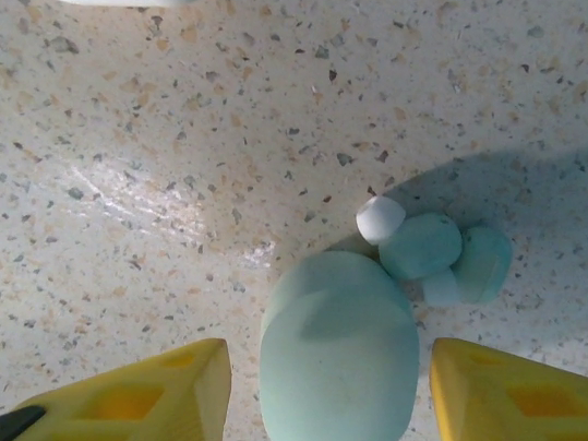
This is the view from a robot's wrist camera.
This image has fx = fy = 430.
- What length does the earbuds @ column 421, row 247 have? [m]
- I'd guess 0.038 metres.
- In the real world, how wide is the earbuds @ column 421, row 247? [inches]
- Somewhere near 0.8 inches.
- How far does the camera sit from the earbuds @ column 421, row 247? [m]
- I'd estimate 0.107 metres.
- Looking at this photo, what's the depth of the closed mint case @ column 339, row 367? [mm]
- The closed mint case @ column 339, row 367 sits about 101 millimetres away.
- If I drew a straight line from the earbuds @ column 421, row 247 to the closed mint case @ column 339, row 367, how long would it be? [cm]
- approx 3.5 centimetres
